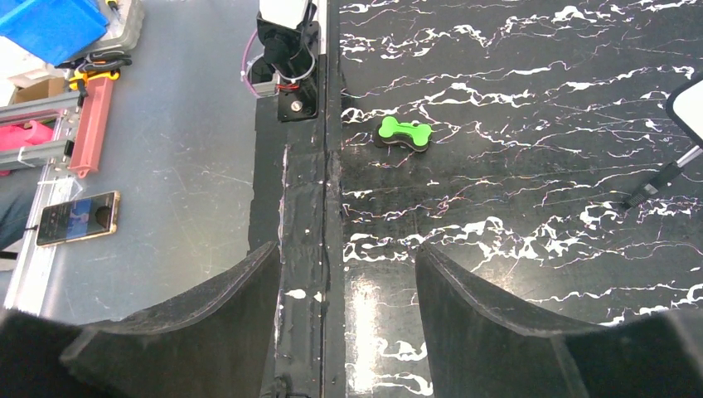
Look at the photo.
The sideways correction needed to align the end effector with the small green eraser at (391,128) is 2.8 in to the right.
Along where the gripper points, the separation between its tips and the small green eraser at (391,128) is 13.2 in.
